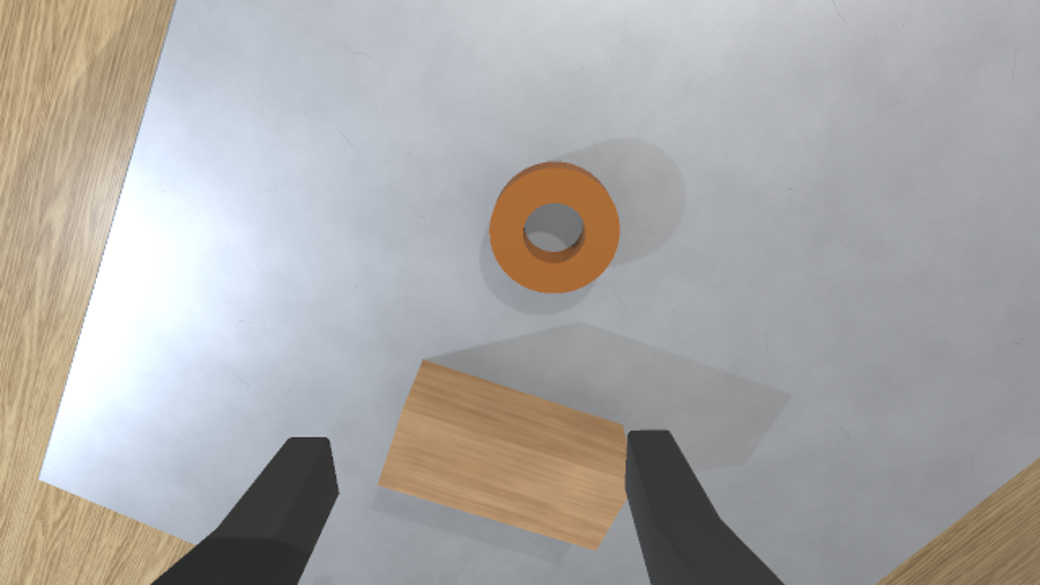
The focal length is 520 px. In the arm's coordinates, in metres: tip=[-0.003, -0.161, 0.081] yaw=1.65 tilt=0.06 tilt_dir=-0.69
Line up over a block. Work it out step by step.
Block: pixel (507, 457)
Spot straight below the gripper: (516, 230)
Offset right in the picture ≈ -0.006 m
Offset up in the picture ≈ -0.118 m
Picture right, in the arm's axes = (cos(yaw), sin(yaw)) = (cos(1.65), sin(1.65)) = (-0.079, 0.997)
Picture up, in the arm's axes = (-sin(yaw), cos(yaw)) = (-0.997, -0.079)
Move = offset right × picture right + offset up × picture up = -0.006 × (-0.079, 0.997) + (-0.118) × (-0.997, -0.079) = (0.118, 0.003) m
Goal = tip + move = (-0.003, -0.161) + (0.118, 0.003) = (0.115, -0.158) m
Distance to move = √(0.118² + 0.003²) = 0.118 m
Lined up before moving (within 0.02 m)? 0.118 ≥ 0.02, so no
